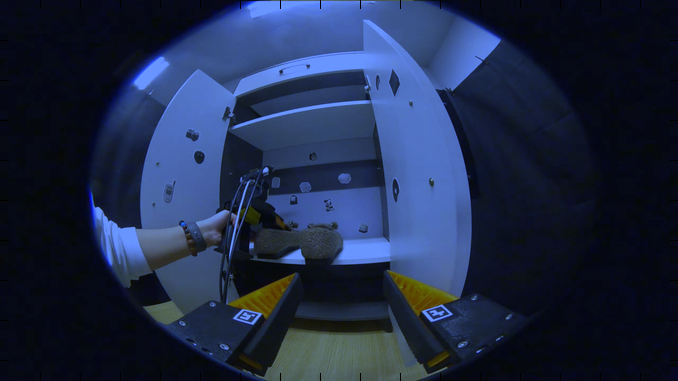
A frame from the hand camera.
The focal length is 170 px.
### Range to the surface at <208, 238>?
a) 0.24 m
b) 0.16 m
a

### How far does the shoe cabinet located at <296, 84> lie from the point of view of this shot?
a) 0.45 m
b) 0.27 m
a

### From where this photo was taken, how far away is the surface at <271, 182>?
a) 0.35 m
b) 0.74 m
b

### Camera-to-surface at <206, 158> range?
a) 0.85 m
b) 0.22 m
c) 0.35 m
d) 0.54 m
c

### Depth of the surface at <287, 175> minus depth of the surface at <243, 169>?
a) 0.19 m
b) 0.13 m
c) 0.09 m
a

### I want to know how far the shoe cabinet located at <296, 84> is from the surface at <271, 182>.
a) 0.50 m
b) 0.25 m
a

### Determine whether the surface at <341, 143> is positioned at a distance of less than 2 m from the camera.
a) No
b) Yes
b

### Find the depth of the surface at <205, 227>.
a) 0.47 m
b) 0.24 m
b

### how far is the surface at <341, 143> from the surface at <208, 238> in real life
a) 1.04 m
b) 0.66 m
b

